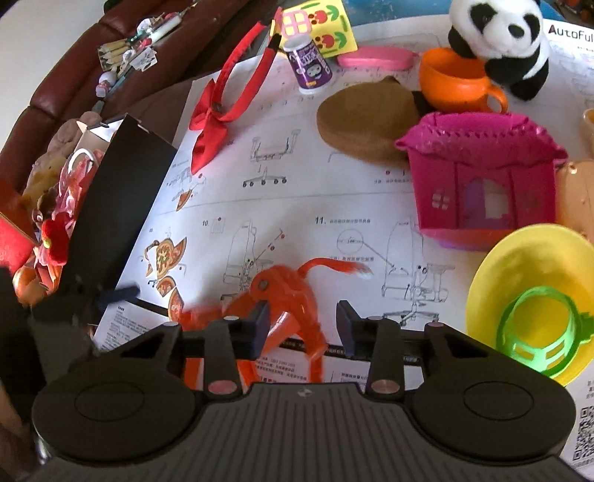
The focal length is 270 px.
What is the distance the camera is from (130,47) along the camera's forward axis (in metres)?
1.080

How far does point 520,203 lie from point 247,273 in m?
0.232

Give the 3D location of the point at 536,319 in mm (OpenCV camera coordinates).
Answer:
(140, 48, 119)

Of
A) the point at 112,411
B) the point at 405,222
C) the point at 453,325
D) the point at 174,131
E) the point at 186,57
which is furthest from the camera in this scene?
the point at 186,57

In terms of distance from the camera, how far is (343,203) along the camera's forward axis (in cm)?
23.3

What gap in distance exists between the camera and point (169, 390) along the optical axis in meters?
0.050

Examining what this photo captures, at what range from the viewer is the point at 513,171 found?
0.164 metres

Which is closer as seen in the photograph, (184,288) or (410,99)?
(410,99)

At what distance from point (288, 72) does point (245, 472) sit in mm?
409

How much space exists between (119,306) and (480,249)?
41.4 centimetres

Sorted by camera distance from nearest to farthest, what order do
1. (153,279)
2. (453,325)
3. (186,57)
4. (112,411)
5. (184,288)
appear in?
(112,411) < (453,325) < (184,288) < (153,279) < (186,57)

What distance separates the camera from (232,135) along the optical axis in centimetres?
32.8

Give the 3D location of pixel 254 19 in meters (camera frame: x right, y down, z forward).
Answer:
(-0.318, -1.380, 1.302)

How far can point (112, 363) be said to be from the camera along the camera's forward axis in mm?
55

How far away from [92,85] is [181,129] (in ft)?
4.412

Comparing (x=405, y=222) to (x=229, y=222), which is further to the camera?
(x=229, y=222)

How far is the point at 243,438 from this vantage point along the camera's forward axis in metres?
0.041

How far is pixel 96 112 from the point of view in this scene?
983 millimetres

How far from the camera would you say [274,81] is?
0.342 meters

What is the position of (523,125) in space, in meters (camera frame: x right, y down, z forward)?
(0.167, -0.088, 0.149)

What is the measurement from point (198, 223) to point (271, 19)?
27.5cm

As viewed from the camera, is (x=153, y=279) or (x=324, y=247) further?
(x=153, y=279)

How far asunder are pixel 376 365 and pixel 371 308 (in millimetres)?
133
